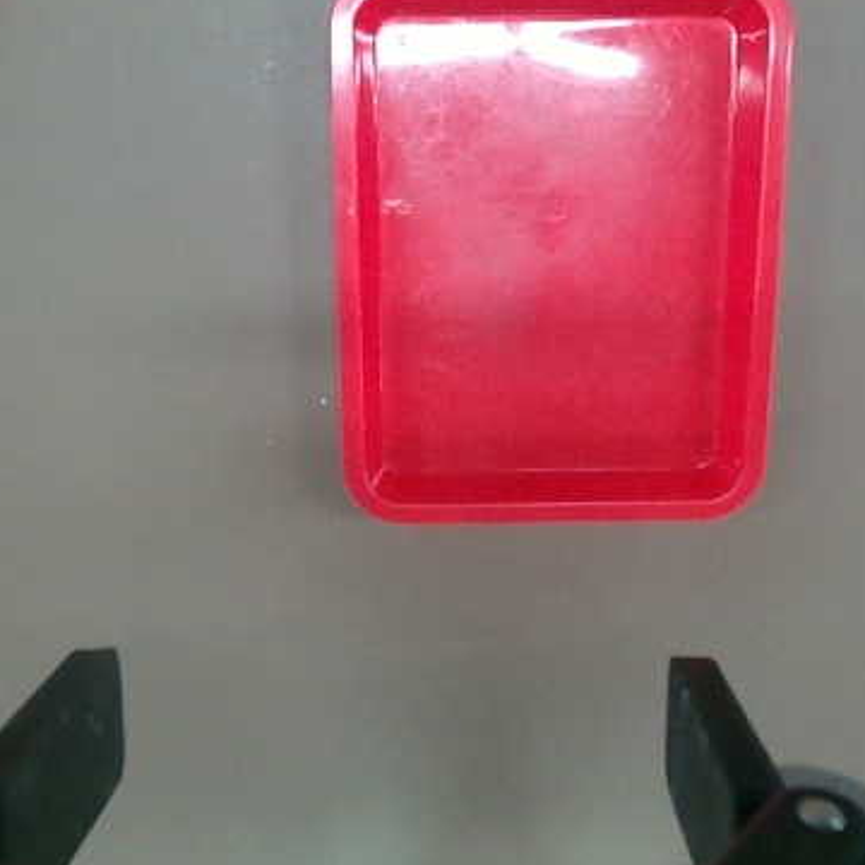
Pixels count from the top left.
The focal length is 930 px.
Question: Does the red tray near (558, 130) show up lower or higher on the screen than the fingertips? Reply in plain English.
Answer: In the picture, the red tray near (558, 130) appears higher than the fingertips.

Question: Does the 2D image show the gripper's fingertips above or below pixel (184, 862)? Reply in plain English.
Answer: The gripper's fingertips appear above pixel (184, 862) in the 2D image.

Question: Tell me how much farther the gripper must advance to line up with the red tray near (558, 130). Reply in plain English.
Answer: Approximately 16.5 inches.

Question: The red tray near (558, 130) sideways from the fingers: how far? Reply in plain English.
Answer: From here, 2.8 inches right.

